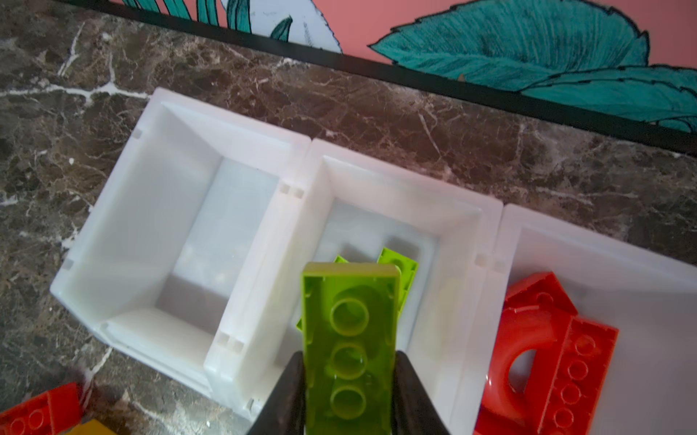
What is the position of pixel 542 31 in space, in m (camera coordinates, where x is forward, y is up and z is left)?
(0.198, 0.145, -0.160)

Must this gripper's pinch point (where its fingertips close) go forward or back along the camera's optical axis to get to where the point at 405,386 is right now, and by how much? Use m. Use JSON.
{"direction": "back", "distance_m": 0.021}

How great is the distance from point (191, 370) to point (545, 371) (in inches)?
9.50

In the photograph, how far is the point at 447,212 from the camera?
15.9 cm

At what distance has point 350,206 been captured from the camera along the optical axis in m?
0.224

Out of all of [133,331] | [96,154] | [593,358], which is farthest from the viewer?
[96,154]

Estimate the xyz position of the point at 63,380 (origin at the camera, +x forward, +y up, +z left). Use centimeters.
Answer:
(21.6, -12.9, 25.0)

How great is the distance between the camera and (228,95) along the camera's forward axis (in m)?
0.259

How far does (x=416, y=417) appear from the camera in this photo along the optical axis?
0.206 feet

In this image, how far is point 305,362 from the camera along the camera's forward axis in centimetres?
7.6

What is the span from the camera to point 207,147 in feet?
0.722

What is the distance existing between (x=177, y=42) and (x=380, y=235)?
0.306 meters

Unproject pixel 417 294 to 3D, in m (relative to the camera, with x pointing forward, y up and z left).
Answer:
(0.206, -0.056, -0.061)

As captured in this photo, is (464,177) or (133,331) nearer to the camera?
(133,331)

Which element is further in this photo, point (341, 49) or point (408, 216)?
point (341, 49)

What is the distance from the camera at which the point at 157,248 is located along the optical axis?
0.680ft

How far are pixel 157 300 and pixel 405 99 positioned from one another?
0.960 ft

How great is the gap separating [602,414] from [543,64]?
26.0 centimetres

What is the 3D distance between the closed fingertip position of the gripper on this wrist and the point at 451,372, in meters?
0.064

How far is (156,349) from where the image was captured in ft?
0.574

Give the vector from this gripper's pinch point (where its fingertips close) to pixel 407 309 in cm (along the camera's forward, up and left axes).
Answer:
(10.9, -1.7, -5.1)

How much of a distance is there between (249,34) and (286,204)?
250 mm

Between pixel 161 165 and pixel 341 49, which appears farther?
pixel 341 49

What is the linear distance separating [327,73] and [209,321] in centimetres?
25.1

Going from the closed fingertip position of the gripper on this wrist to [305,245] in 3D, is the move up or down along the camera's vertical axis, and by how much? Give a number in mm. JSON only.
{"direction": "up", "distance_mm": 35}

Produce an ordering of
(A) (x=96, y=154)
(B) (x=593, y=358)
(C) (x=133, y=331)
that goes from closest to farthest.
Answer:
(B) (x=593, y=358), (C) (x=133, y=331), (A) (x=96, y=154)

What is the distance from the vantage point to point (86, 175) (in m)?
0.253
